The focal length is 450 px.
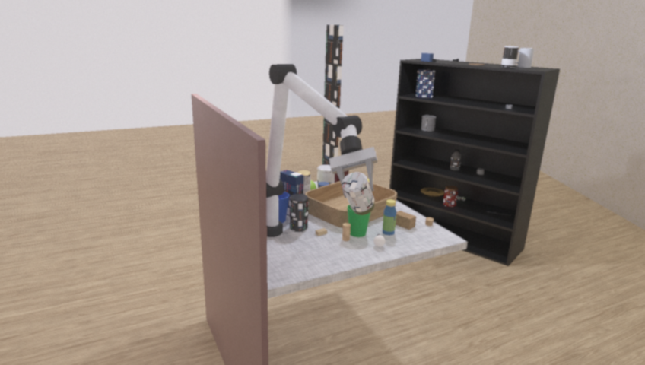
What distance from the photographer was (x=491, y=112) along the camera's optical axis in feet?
9.032

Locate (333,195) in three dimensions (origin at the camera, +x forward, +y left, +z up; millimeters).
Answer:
(1880, -46, -56)

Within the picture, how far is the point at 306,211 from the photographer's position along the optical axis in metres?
1.558

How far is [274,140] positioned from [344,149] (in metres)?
0.302

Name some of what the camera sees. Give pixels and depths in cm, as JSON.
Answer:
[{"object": "jar", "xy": [358, 193], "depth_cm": 105.8}, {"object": "box", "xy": [405, 220], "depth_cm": 161.6}, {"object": "can", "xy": [299, 212], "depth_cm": 154.5}, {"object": "cup", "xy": [357, 223], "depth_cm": 152.3}]

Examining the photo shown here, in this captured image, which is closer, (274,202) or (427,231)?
(274,202)

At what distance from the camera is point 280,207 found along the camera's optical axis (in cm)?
160.7

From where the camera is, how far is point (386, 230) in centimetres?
156.6

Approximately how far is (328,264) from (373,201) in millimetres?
346

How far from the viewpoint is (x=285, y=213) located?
163.7 centimetres

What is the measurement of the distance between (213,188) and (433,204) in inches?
66.97

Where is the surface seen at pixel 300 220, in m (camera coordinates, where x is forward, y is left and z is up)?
(1.556, 0.075, -0.130)

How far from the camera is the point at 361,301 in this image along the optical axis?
223.9cm

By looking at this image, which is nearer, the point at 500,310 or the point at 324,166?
the point at 324,166

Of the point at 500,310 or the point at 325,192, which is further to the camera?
the point at 500,310

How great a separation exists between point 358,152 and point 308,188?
63.2cm

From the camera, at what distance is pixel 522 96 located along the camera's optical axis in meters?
2.615

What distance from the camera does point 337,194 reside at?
1895mm
